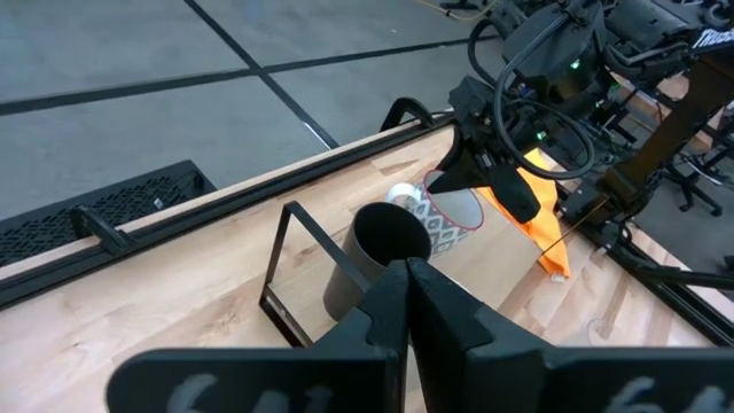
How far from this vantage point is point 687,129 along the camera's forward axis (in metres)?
0.55

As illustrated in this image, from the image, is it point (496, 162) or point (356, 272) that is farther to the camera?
point (496, 162)

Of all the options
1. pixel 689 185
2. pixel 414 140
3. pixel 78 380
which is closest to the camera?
pixel 78 380

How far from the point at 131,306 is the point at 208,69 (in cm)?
202.1

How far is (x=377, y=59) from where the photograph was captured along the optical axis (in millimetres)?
2932

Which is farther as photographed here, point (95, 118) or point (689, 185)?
point (689, 185)

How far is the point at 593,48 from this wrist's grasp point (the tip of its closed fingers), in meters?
0.31

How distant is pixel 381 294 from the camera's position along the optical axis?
8.0 cm

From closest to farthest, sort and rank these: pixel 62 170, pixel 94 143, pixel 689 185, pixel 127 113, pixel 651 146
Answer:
pixel 651 146
pixel 62 170
pixel 94 143
pixel 127 113
pixel 689 185

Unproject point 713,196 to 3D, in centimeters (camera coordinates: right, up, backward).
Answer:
(299.6, 12.0, -320.8)

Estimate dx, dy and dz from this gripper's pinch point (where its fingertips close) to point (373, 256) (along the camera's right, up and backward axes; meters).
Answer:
(-0.007, -0.029, -0.279)

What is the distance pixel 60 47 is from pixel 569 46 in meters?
2.30

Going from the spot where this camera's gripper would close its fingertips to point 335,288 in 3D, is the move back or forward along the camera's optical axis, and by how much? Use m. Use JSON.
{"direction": "forward", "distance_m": 0.267}

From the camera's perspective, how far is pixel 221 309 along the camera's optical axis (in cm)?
41.2

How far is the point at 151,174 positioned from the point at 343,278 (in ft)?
2.16

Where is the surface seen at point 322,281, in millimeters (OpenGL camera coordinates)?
(-55, -82, -427)

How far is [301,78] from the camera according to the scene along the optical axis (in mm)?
2360

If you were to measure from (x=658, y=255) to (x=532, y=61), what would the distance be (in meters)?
0.74

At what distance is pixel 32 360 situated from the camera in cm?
32.5

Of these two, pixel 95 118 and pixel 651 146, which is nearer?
pixel 651 146

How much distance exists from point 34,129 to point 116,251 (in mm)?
1516

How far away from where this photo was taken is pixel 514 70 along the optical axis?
32.7cm

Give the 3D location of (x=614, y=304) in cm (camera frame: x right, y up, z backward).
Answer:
(43.4, -16.8, -65.6)

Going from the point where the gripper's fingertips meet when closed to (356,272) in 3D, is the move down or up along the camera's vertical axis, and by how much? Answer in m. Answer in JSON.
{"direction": "down", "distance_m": 0.028}

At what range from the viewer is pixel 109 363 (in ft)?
1.13

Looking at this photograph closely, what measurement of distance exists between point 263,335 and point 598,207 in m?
0.68

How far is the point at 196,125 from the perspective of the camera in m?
1.75
